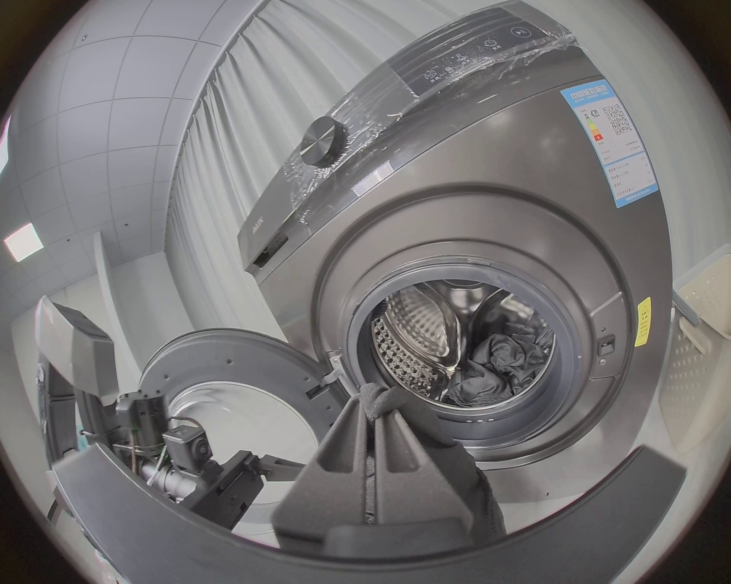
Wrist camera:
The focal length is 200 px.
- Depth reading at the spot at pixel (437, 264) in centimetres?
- Roughly 19.5 cm from the viewpoint.
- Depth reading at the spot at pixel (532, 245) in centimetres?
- Roughly 14.5 cm from the viewpoint.
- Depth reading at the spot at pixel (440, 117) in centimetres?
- Roughly 13.3 cm from the viewpoint.
